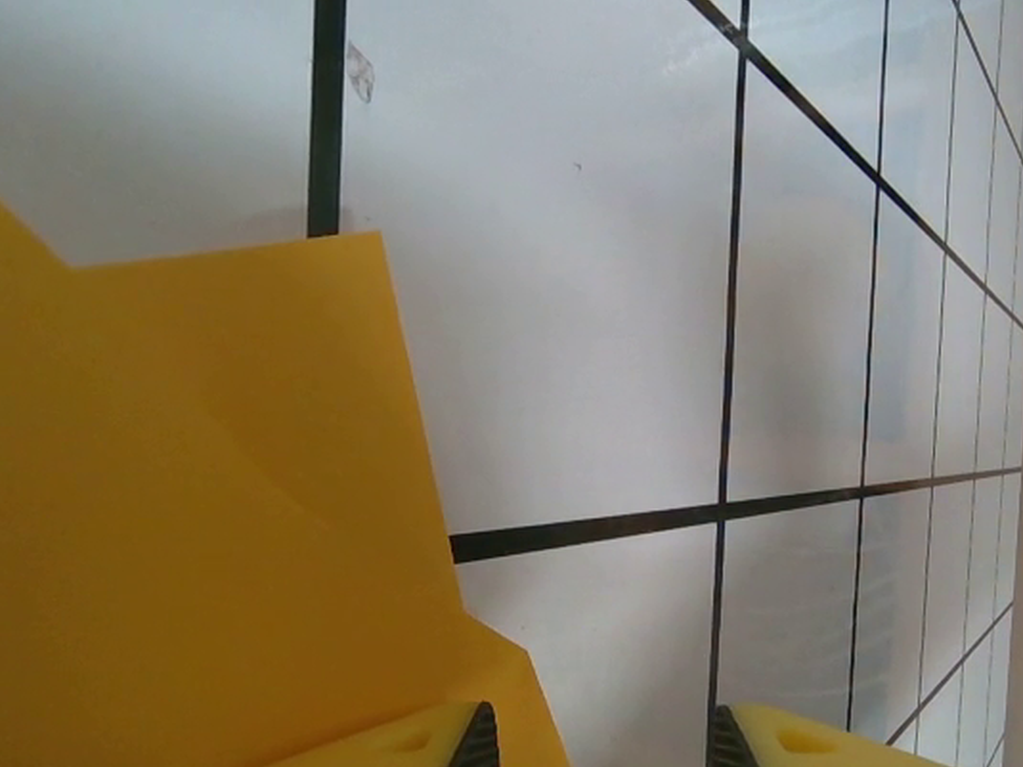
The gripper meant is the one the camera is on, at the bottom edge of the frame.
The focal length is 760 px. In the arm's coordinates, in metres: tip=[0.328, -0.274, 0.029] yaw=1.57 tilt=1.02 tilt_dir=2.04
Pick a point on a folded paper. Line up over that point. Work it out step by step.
Folded paper: pixel (215, 553)
Where the gripper would land: (494, 704)
Error right in the picture ≈ -0.037 m
Error up in the picture ≈ 0.026 m
Picture right, in the arm's axes = (cos(yaw), sin(yaw)) = (cos(1.57), sin(1.57)) = (0.001, 1.000)
Picture up, in the arm's axes = (-sin(yaw), cos(yaw)) = (-1.000, 0.001)
Move = error right × picture right + error up × picture up = -0.037 × (0.001, 1.000) + 0.026 × (-1.000, 0.001) = (-0.026, -0.037) m
Target = tip + move = (0.328, -0.274) + (-0.026, -0.037) = (0.302, -0.311) m
Distance to move = √((-0.026)² + (-0.037)²) = 0.045 m
Lined up to begin with (within 0.02 m)? 0.045 ≥ 0.02, so no
